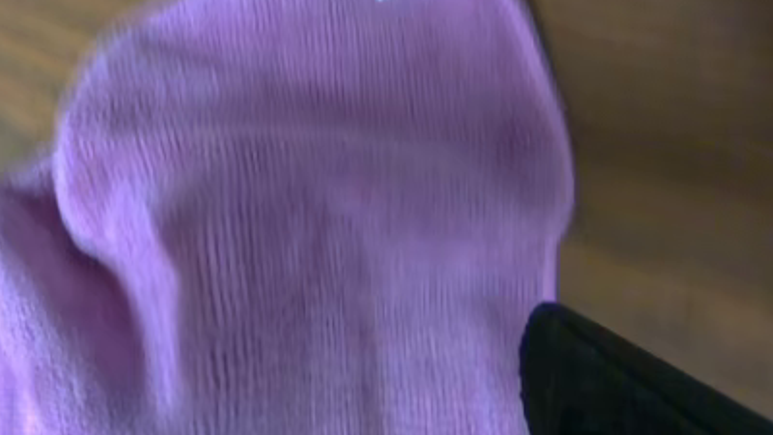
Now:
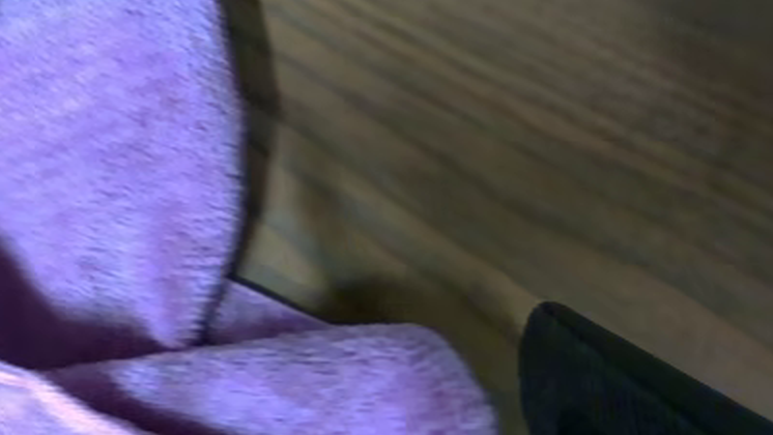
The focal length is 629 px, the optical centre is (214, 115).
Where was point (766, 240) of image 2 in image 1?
[549, 42]
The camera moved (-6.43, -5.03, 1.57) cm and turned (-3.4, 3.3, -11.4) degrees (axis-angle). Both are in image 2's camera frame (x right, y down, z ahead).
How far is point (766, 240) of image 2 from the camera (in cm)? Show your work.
Same point in image 1: (549, 42)
Lens distortion: small
Corrected for the turn = (549, 42) rotated by (3.4, -3.3, 11.4) degrees = (517, 70)
Shift in x = 517 - 766 = -249 px
Pixels from centre = 517 - 214 = 303 px
Depth = (focal length * move right - pixels from centre * move ahead) / shift = (629 * (-6.43) - 303 * 1.57) / (-249) = (-4044.47 - 475.71) / (-249) = -4520.18 / (-249) = 18.2 cm
